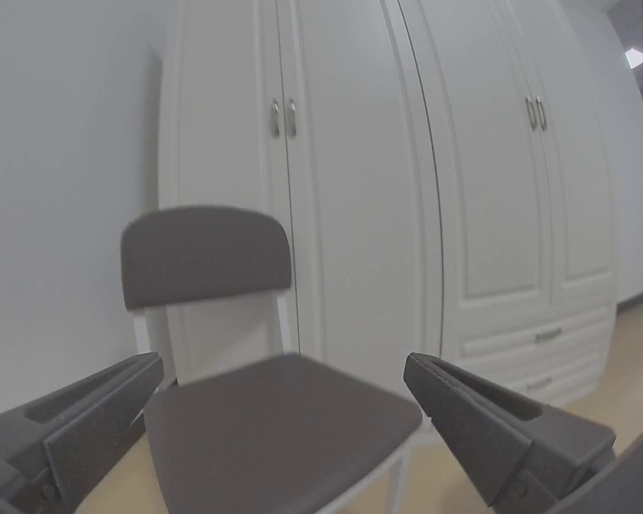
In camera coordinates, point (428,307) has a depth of 0.726 metres.
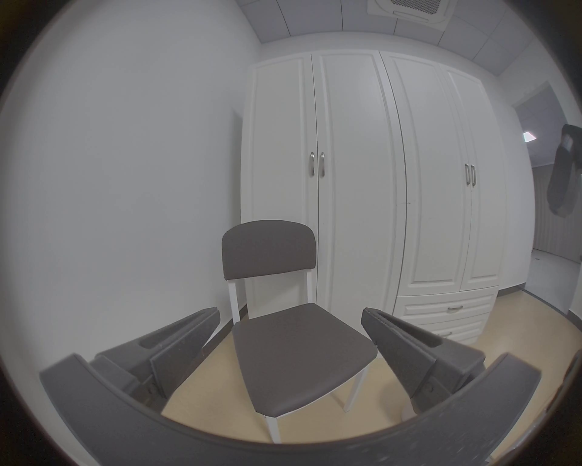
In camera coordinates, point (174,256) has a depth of 0.621 metres.
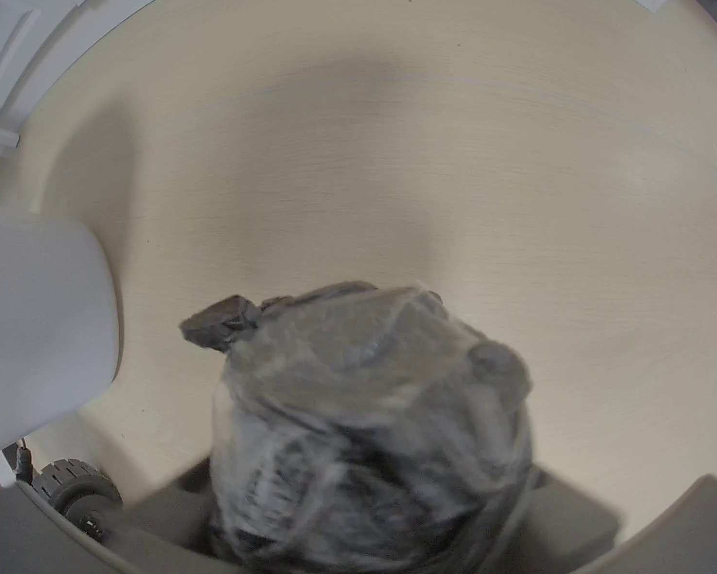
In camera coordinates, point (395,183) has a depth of 0.145 metres.
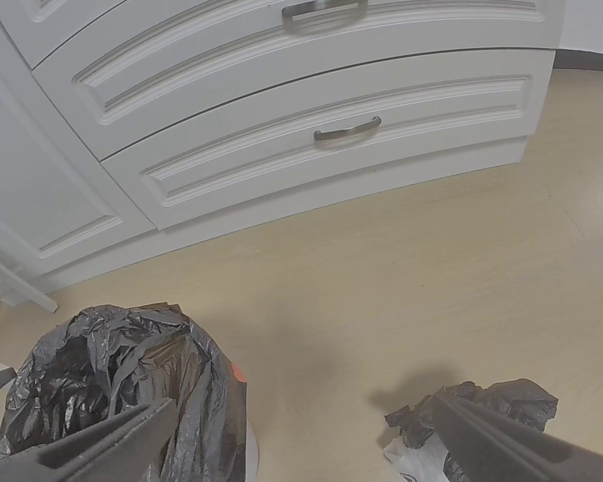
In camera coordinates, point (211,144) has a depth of 0.413 metres.
